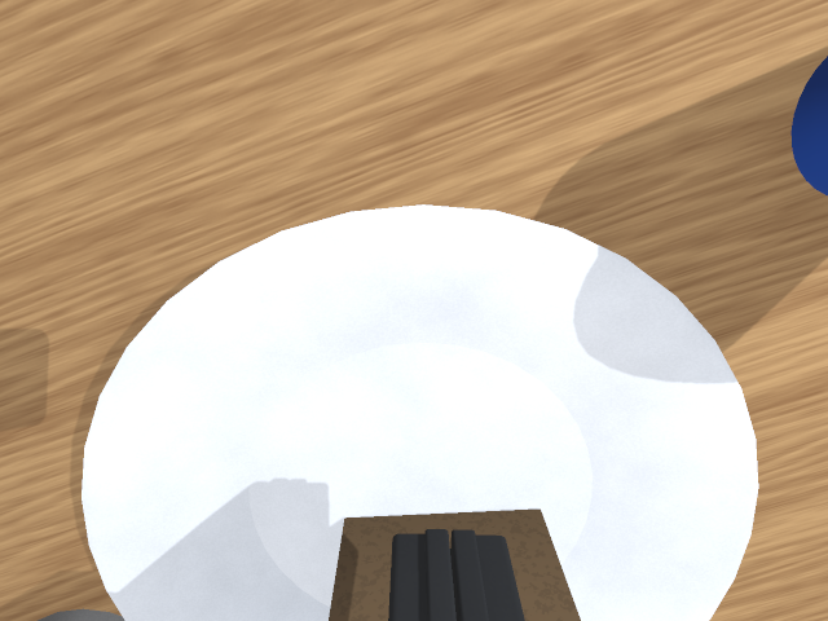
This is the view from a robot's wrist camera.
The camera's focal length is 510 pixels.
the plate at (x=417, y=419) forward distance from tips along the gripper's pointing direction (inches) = 2.6
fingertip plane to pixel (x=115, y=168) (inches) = 2.7
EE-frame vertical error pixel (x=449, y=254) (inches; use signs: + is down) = -2.4
